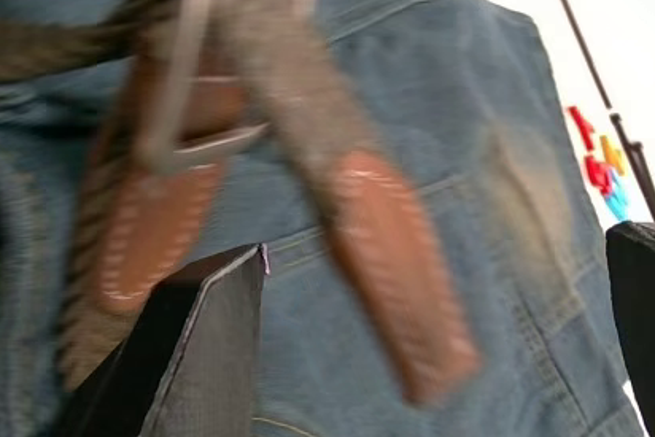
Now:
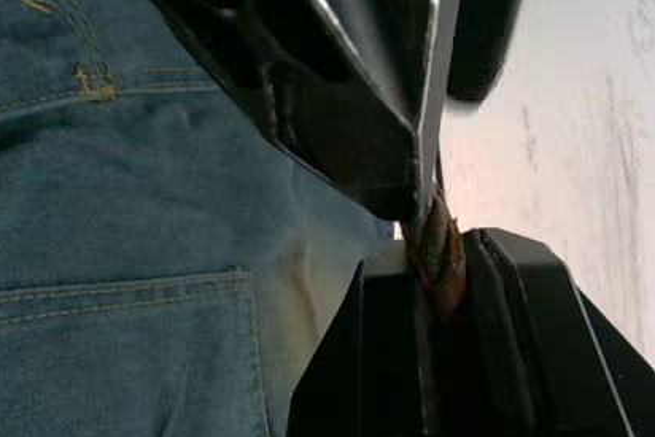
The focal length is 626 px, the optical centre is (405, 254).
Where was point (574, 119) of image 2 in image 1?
out of view
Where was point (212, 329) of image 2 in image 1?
[453, 231]
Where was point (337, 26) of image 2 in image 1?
moved
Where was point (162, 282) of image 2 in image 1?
hidden
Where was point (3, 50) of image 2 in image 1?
hidden
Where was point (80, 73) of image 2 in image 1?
hidden
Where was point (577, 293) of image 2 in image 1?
on the gripper
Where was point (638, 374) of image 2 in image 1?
on the gripper
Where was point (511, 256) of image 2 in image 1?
on the gripper
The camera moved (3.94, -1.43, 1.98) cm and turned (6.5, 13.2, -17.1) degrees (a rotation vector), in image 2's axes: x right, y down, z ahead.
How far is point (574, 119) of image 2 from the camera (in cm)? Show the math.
Match in image 1: out of view, so can't triangulate
Depth ≈ 63.9 cm
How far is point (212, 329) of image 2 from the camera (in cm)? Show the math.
Match in image 1: (453, 231)
Lens distortion: small
With the camera's turn undone = (453, 231) rotated by (-6.5, -13.2, 17.1) degrees = (304, 295)
Parallax in x = 304 − 212 = 92 px
Pixels from centre = 304 − 405 = -101 px
Depth = (focal length × move right − pixels from centre × move ahead) ÷ parallax = (626 × 3.94 − (-101) × 1.98) ÷ 92 = (2466.44 − (-199.98)) ÷ 92 = 2666.42 ÷ 92 = 29.0 cm
